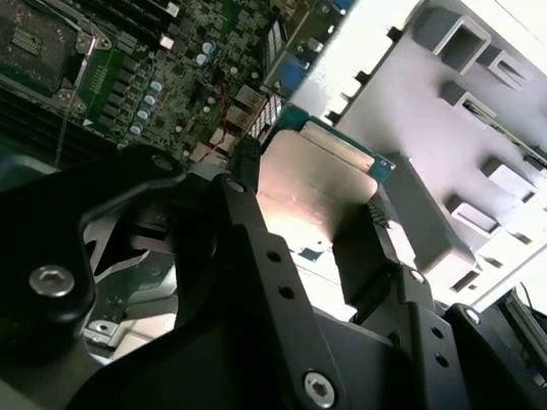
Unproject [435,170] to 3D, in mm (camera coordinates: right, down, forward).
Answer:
(150, -32, 377)

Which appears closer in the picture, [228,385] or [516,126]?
[228,385]

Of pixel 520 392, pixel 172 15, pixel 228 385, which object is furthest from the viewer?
pixel 172 15

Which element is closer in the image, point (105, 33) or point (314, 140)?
point (314, 140)

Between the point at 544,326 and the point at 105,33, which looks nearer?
the point at 105,33

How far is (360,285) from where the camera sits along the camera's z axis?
5.10 inches

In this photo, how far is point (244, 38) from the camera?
0.297m

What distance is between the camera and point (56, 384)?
59mm

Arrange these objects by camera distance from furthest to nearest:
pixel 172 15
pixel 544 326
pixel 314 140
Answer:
pixel 544 326
pixel 172 15
pixel 314 140

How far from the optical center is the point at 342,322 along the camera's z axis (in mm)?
89

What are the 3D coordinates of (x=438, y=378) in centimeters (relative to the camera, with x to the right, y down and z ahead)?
(3.2, 3.4, 7.7)

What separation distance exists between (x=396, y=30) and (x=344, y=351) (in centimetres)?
29.9

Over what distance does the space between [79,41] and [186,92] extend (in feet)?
0.265

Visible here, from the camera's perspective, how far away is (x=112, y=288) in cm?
28.4

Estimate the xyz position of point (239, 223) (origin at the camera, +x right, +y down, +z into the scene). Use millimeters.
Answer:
(-8, 4, 96)

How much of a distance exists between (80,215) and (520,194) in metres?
0.409

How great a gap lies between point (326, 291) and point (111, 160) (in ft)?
1.289

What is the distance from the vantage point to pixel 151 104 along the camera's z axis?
31.3 centimetres

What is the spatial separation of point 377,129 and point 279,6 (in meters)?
0.160

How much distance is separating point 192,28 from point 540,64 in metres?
0.279

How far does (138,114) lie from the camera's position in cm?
31.6

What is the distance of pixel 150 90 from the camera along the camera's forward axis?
0.313 m

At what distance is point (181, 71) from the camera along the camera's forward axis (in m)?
0.307
